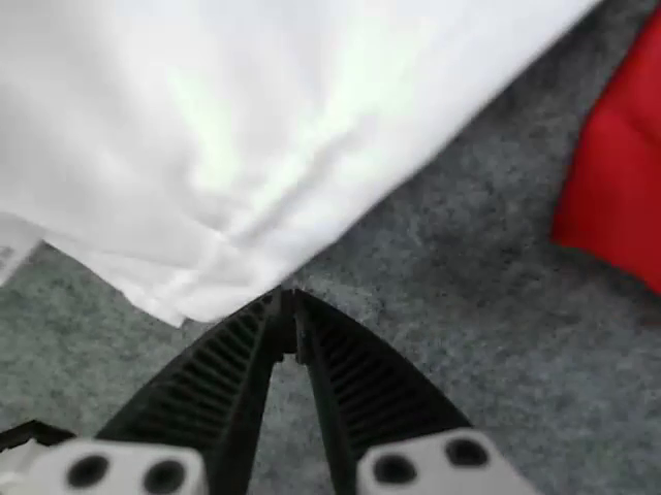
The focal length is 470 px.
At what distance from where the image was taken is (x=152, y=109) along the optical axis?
110 mm

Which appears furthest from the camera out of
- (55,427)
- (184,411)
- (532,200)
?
(55,427)

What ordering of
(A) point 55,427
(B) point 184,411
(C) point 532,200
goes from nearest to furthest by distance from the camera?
(B) point 184,411 → (C) point 532,200 → (A) point 55,427

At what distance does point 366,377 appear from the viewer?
9.7cm

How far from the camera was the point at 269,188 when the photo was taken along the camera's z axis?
11.4cm

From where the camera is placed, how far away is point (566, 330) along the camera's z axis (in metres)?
0.13

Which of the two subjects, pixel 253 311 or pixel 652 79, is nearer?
pixel 652 79

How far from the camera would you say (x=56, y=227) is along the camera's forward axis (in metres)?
0.13

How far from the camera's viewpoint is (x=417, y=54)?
0.318ft

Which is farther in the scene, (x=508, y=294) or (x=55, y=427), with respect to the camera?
(x=55, y=427)

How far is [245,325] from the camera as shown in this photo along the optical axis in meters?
0.11

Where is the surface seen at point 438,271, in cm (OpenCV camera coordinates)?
(3.1, 0.8, 12.7)

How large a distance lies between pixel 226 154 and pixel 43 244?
6.4 cm

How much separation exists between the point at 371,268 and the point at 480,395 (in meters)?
0.06

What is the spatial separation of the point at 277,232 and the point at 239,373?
37mm

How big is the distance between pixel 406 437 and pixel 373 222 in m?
0.06

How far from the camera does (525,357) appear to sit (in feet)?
0.46

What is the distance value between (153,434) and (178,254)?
0.182ft

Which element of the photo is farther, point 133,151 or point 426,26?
point 133,151

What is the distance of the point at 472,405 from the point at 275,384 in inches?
2.52

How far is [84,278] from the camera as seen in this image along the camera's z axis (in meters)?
0.14

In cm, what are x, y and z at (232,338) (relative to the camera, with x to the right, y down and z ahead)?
(-2.1, 2.2, 10.8)

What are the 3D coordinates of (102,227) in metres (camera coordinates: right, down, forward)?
(-0.059, -0.004, 0.126)
